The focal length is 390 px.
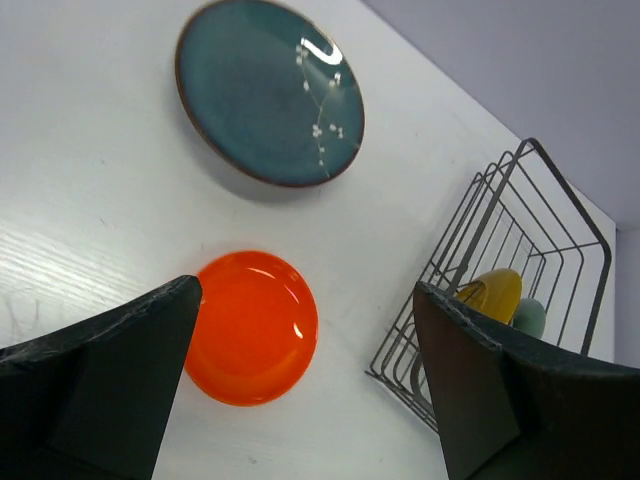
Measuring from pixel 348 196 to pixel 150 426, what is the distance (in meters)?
0.411

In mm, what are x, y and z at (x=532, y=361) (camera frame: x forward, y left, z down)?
(72, -39, 22)

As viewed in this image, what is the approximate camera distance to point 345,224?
1.597 feet

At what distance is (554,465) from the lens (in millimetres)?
63

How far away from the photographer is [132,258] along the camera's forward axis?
0.357m

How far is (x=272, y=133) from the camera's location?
417mm

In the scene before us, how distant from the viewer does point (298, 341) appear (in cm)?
42.1

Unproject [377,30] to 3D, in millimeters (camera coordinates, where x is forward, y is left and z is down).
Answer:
(575, -85, -314)

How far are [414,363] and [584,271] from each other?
0.493m

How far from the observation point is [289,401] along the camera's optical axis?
413 mm

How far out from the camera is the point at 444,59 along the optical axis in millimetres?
625

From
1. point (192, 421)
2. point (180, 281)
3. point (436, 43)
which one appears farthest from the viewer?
point (436, 43)

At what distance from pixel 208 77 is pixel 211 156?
77 mm

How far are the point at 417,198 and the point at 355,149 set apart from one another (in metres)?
0.157

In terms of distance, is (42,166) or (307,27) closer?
(42,166)

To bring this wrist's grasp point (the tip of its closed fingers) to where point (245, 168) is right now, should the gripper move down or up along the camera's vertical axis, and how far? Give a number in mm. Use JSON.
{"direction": "up", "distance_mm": 88}

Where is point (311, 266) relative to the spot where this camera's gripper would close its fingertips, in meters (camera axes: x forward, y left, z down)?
(0.303, 0.004, 0.010)

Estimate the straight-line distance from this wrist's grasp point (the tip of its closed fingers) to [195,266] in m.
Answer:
0.263

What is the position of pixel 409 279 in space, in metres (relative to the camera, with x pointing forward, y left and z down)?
(0.528, -0.120, 0.048)

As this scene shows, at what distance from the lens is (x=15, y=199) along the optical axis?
12.53 inches

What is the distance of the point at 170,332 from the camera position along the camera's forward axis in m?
0.123

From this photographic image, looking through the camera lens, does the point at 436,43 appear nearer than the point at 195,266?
No

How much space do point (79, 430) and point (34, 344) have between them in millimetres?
21

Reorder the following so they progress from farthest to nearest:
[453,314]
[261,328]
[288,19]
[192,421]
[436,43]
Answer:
1. [436,43]
2. [288,19]
3. [261,328]
4. [192,421]
5. [453,314]

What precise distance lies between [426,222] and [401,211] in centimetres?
4.8

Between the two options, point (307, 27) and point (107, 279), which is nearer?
point (107, 279)

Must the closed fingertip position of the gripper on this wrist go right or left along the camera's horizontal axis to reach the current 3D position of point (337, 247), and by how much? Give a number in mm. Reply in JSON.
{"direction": "right", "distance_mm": 27}
